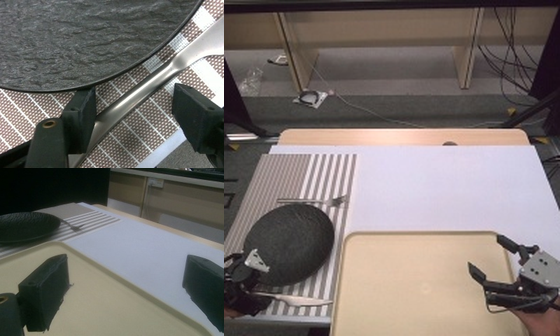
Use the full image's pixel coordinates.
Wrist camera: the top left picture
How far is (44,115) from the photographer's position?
0.116 metres

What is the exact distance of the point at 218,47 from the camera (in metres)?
0.100

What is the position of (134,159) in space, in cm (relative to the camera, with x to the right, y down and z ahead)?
(1.7, 5.6, 11.0)

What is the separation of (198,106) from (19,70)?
10.2 cm

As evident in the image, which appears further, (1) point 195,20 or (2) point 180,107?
(1) point 195,20

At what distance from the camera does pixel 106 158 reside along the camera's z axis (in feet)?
0.369

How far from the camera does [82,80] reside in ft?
0.294

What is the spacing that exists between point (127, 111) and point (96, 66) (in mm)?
38

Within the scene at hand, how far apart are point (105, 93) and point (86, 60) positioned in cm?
2.9

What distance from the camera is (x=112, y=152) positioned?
0.367 feet

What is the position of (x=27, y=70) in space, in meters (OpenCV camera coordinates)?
(-0.051, -0.008, 0.096)

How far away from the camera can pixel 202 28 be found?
102 millimetres

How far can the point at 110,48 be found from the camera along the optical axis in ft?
0.299

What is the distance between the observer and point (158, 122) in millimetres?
107

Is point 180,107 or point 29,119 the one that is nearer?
point 180,107

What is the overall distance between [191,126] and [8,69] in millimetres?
109

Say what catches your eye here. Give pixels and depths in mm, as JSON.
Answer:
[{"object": "plate", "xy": [72, 38], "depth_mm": 97}, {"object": "knife", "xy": [155, 79], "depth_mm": 102}, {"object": "striped mat", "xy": [138, 139], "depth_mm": 109}]

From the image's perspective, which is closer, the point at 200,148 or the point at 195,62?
the point at 200,148
